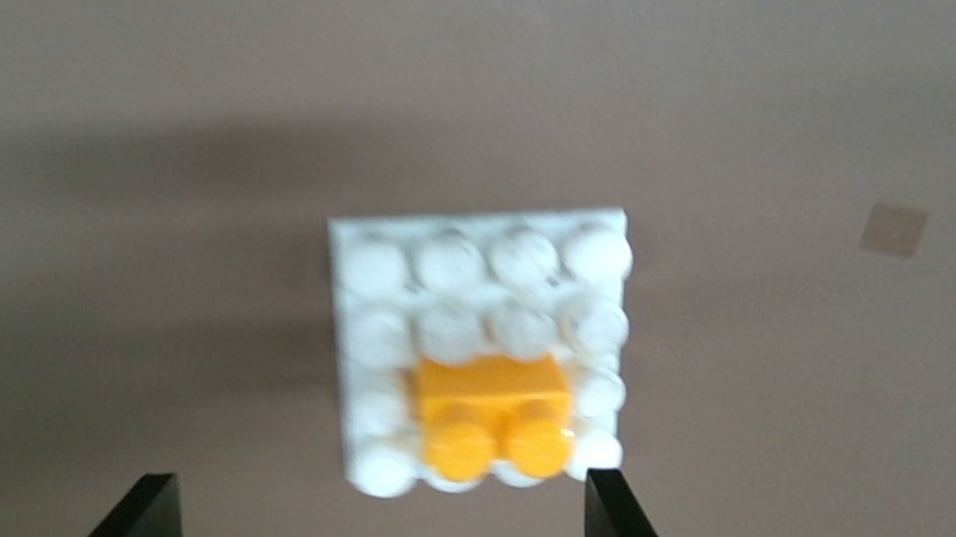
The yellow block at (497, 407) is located 11.3 centimeters from the end effector's fingertips.
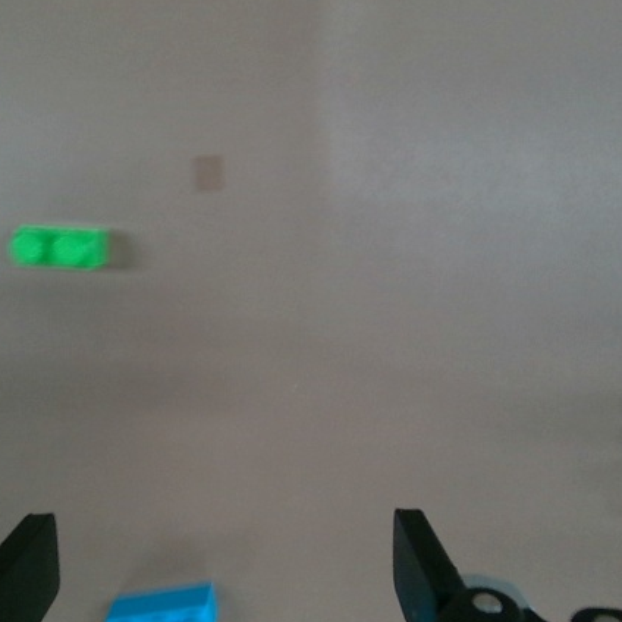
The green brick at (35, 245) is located 34.9 centimeters from the end effector's fingertips.
